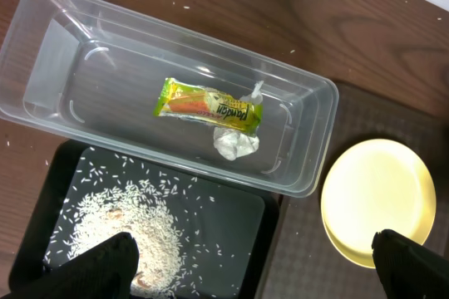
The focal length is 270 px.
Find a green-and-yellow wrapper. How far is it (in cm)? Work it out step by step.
Position in the image: (189, 102)
Edge pixels: (159, 96), (261, 117)
Size in the image = √((261 − 159)² + (117 − 96)²) = 104 px
Actual size ≈ 13.3 cm
Distance = focal length × actual size / size in the image = 270 × 13.3 / 104 = 34.5 cm
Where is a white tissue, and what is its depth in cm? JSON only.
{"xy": [235, 144], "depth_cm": 34.4}
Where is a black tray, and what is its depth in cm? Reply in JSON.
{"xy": [229, 281], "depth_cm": 36.7}
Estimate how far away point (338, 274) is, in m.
0.394
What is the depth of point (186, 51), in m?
0.352
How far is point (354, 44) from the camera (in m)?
0.419
